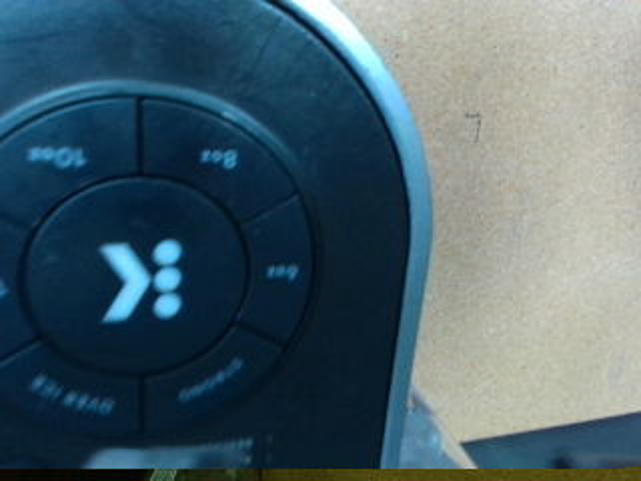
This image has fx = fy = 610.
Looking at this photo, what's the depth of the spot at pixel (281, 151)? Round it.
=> 4 inches
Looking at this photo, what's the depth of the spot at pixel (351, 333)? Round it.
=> 5 inches
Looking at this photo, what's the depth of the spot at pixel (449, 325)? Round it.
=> 21 inches
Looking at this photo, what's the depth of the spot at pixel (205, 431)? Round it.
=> 5 inches
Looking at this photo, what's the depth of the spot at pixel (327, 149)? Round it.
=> 5 inches
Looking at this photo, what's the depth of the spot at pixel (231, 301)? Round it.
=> 5 inches
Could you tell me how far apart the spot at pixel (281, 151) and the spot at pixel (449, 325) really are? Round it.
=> 18 inches
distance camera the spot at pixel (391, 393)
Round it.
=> 6 inches
